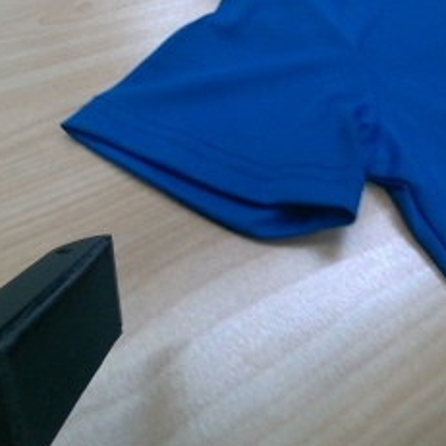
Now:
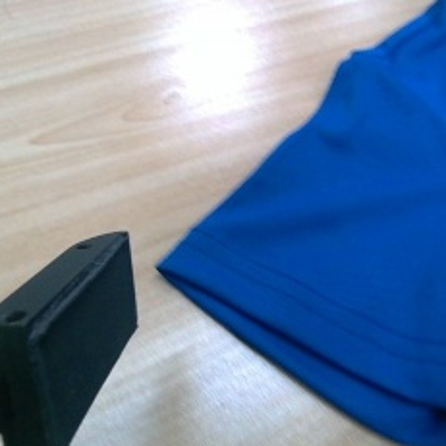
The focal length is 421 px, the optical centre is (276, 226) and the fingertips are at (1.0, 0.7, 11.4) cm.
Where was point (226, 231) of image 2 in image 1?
[126, 99]
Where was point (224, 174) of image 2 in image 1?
[129, 61]
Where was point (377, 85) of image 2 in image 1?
out of view
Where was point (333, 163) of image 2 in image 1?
[222, 47]
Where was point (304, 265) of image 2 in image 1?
[191, 121]
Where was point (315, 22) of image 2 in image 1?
out of view
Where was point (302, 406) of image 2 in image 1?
[180, 219]
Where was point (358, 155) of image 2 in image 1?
[245, 41]
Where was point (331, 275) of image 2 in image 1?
[213, 127]
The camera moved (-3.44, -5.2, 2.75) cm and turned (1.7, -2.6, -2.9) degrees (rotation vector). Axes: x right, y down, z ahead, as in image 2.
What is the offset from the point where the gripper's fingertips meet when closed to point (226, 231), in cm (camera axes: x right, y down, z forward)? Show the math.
In image 1: (126, 99)
Lens distortion: small
Corrected for the turn = (126, 99) rotated by (-1.7, 2.6, 2.9) degrees = (154, 107)
Parallax in y = 107 - 231 = -124 px
Pixels from centre = 107 - 226 = -119 px
Depth = (focal length * move down - pixels from centre * move ahead) / parallax = (421 * (-5.2) - (-119) * 2.75) / (-124) = (-2189.2 - (-327.25)) / (-124) = -1861.95 / (-124) = 15.0 cm
Right of the camera = (x - centre x) * depth / focal length = (226 - 276) * 15.0 / 421 = -1.8 cm
Down from the camera = (y - centre y) * depth / focal length = (231 - 226) * 15.0 / 421 = 0.2 cm
From the fingertips = (right, down, depth) - fingertips = (-1.8, 0.2, 15.0) - (1.0, 0.7, 11.4) = (-2.8, -0.5, 3.6) cm
Would closing now pinch that exact spot? no
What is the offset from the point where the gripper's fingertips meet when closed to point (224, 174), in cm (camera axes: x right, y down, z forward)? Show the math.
In image 1: (129, 61)
Lens distortion: small
Corrected for the turn = (129, 61) rotated by (-1.7, 2.6, 2.9) degrees = (160, 71)
Parallax in y = 71 - 174 = -103 px
Pixels from centre = 71 - 226 = -155 px
Depth = (focal length * move down - pixels from centre * move ahead) / parallax = (421 * (-5.2) - (-155) * 2.75) / (-103) = (-2189.2 - (-426.25)) / (-103) = -1762.95 / (-103) = 17.1 cm
Right of the camera = (x - centre x) * depth / focal length = (224 - 276) * 17.1 / 421 = -2.1 cm
Down from the camera = (y - centre y) * depth / focal length = (174 - 226) * 17.1 / 421 = -2.1 cm
From the fingertips = (right, down, depth) - fingertips = (-2.1, -2.1, 17.1) - (1.0, 0.7, 11.4) = (-3.1, -2.8, 5.7) cm
Would closing now pinch that exact spot? no
